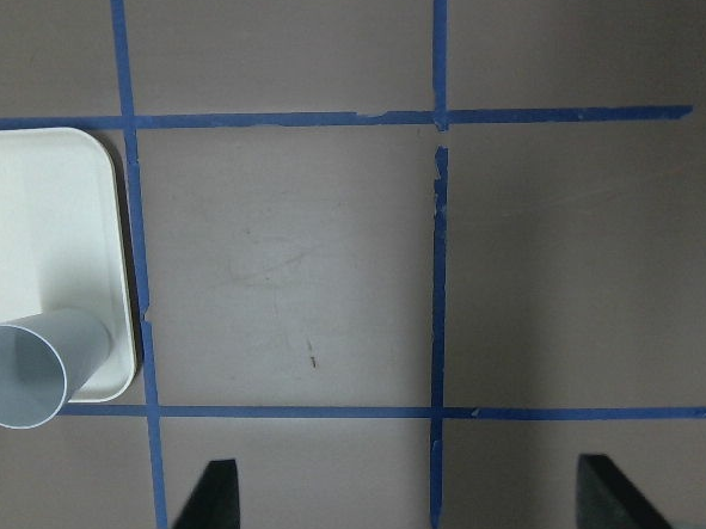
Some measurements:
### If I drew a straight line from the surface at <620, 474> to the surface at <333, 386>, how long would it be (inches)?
around 13.6 inches

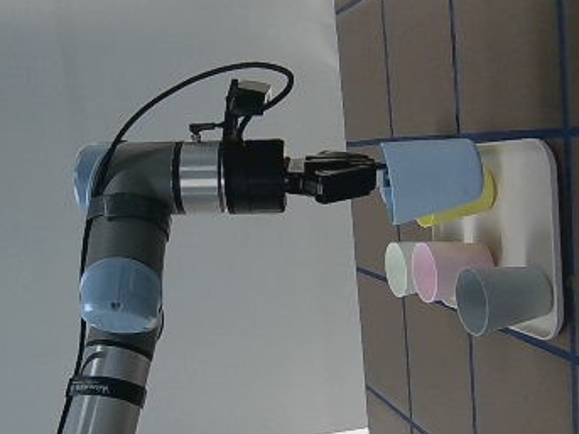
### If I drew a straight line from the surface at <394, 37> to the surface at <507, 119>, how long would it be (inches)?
around 13.9 inches

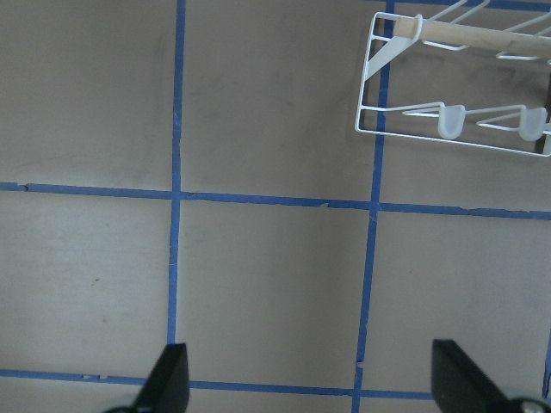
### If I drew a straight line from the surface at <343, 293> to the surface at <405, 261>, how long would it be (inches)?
around 3.4 inches

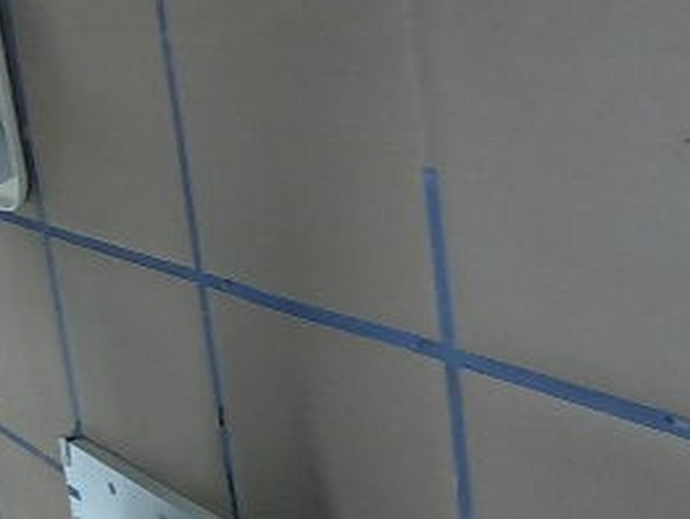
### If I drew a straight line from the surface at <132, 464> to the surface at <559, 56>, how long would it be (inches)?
around 23.3 inches

